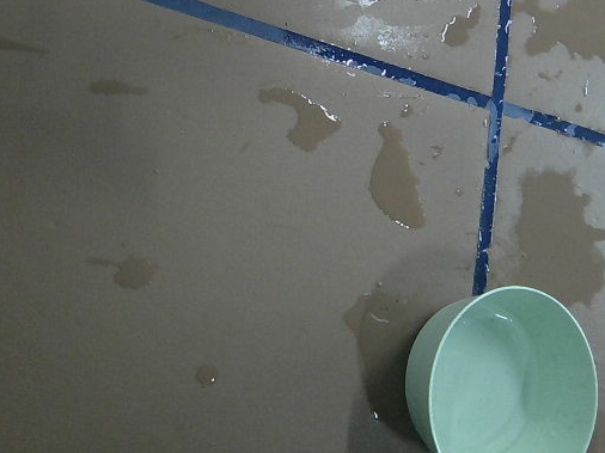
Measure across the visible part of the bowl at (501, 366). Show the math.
Actual size ≈ 11.7 cm
Opposite edges: (407, 369), (594, 369)
Apparent size = 594 − 407 = 187 px
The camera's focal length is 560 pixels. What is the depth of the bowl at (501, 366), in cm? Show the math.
Distance from the camera = focal length × actual size ÷ apparent size = 560 × 11.7 ÷ 187 = 35.0 cm
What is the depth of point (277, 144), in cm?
32.4
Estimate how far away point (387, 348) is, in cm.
33.4
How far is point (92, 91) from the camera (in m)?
0.29
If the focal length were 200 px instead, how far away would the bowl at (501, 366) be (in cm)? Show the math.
Distance from the camera = focal length × actual size ÷ apparent size = 200 × 11.7 ÷ 187 = 12.5 cm
